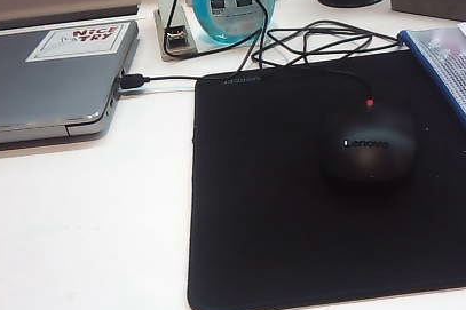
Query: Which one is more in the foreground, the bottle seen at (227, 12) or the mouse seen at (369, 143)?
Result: The mouse is in front.
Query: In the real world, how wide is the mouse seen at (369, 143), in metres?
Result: Around 0.059 m, I'd say.
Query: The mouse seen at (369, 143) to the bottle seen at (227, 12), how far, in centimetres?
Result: Close to 27.4 cm.
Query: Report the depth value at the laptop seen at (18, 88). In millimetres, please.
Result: Roughly 461 mm from the viewpoint.
